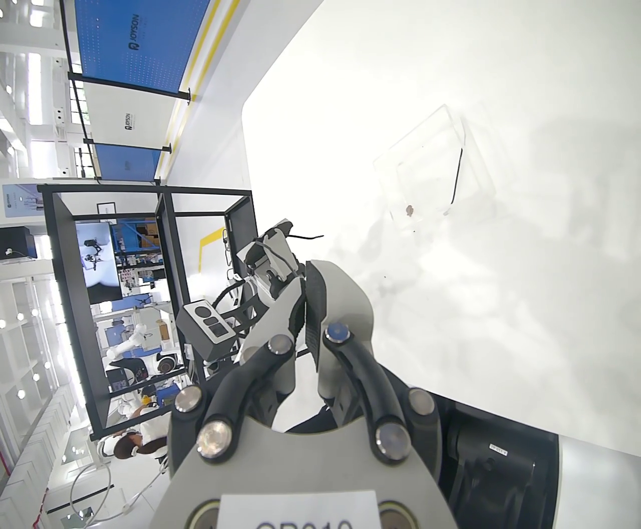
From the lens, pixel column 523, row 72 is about 19.1 cm away.
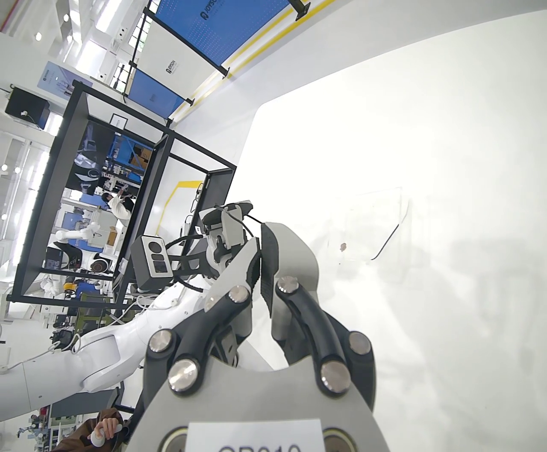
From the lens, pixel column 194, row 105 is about 354.7 cm away.
